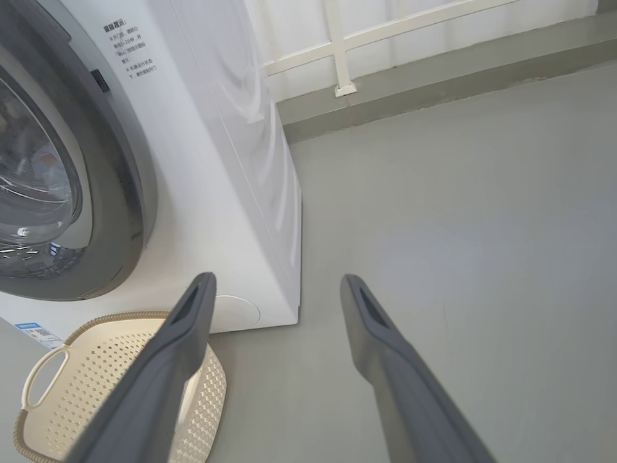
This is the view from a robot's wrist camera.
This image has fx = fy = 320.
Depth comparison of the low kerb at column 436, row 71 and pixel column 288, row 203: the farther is the low kerb at column 436, row 71.
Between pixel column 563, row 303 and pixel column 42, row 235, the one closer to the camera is pixel column 42, row 235.
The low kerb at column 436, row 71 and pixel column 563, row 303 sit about 73 cm from each other.
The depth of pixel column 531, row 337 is 42 cm.
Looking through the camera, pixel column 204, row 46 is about 31 cm away.
